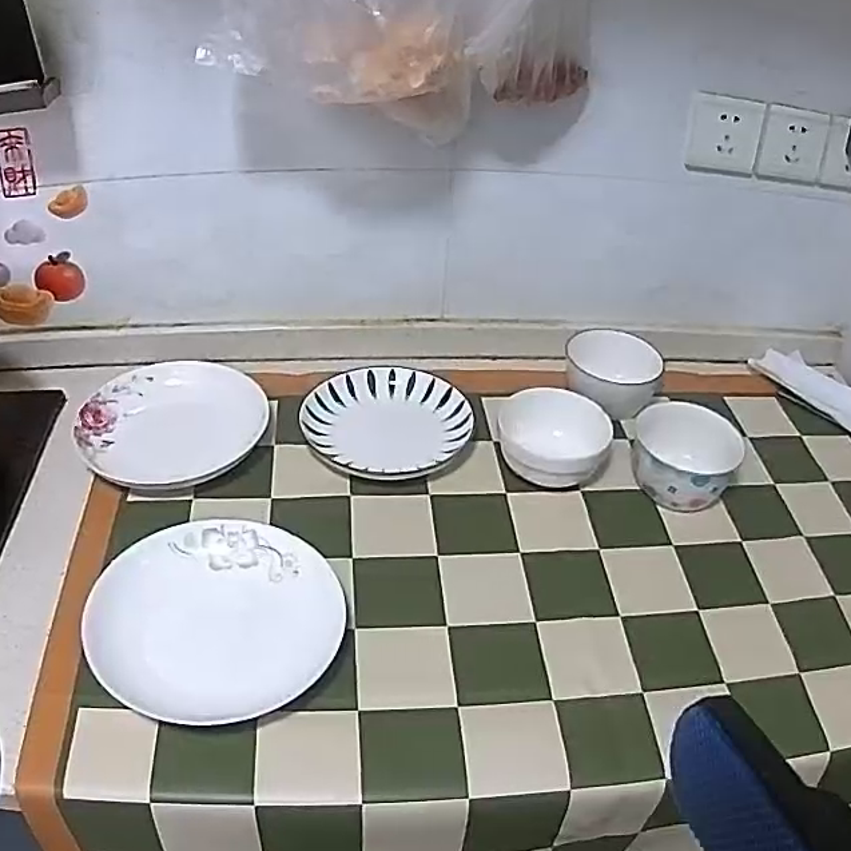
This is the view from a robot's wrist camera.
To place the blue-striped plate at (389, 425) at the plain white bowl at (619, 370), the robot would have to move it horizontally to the right in the image.
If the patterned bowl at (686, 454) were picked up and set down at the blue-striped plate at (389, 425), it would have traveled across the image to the left.
